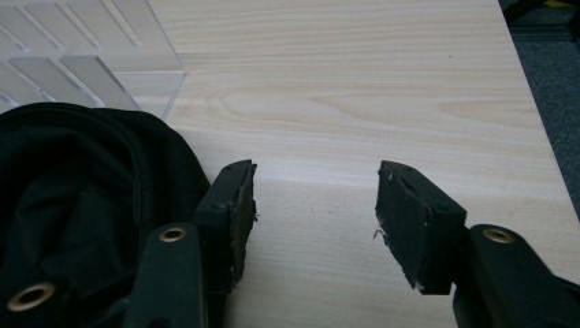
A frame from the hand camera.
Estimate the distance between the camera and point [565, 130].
The depth is 72.4 cm.
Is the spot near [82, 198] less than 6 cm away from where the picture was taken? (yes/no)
no
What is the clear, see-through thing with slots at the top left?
It looks like a transparent plastic rack or panel with a row of slanted slots.
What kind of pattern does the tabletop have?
It has a pale wood grain pattern with wavy lines.
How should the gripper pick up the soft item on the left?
Pinch a fold or its raised edge gently.
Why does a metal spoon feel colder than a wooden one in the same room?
Metal conducts heat away from your hand faster than wood does.
